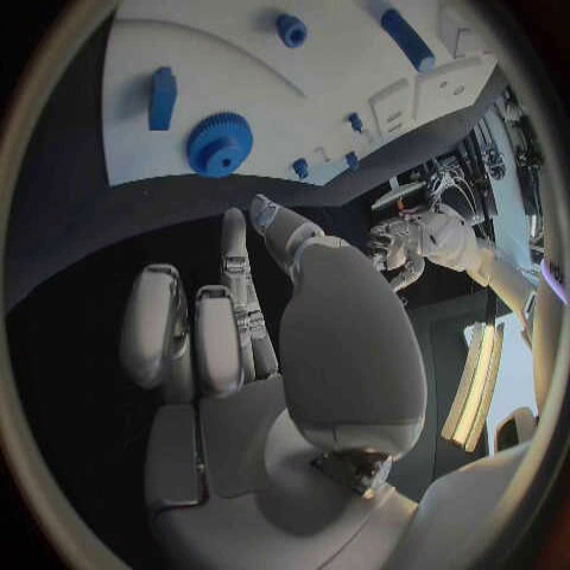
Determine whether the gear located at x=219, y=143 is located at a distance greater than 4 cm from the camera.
yes
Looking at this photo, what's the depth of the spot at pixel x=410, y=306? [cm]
193.9 cm
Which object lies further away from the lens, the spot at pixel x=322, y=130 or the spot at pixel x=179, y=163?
the spot at pixel x=322, y=130
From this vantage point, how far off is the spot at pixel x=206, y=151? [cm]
10.6 cm
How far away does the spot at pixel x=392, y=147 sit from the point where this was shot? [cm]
26.0 cm
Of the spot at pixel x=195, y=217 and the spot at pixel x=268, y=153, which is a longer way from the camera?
the spot at pixel x=195, y=217
